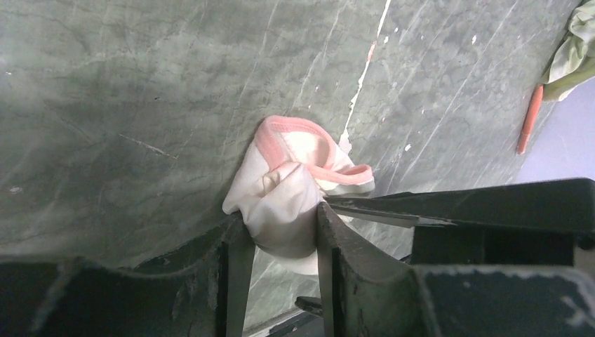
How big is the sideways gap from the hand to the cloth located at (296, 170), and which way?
right: 6 millimetres
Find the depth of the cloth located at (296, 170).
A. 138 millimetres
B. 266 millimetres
A.
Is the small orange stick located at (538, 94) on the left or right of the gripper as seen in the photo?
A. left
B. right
B.
